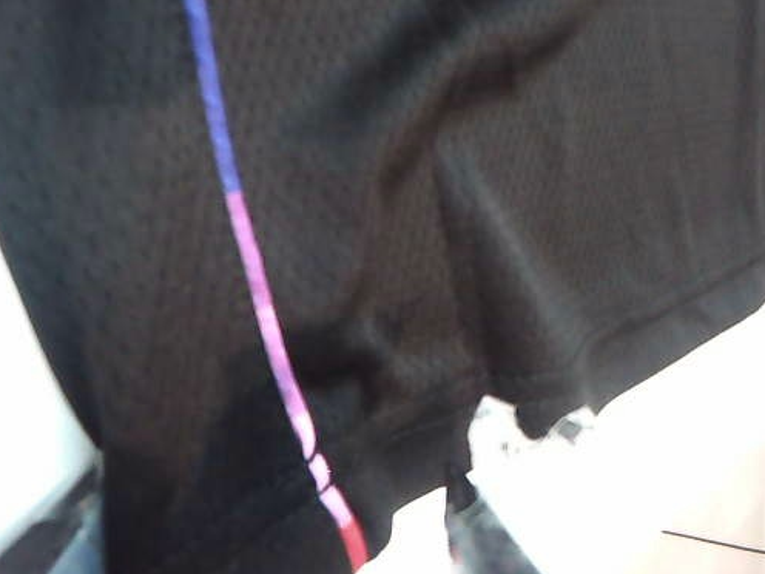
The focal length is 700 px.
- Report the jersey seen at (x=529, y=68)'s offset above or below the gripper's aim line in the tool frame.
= 0.031 metres up.
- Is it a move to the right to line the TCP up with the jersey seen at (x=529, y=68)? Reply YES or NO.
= YES.
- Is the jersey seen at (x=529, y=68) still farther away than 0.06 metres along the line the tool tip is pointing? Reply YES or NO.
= YES.
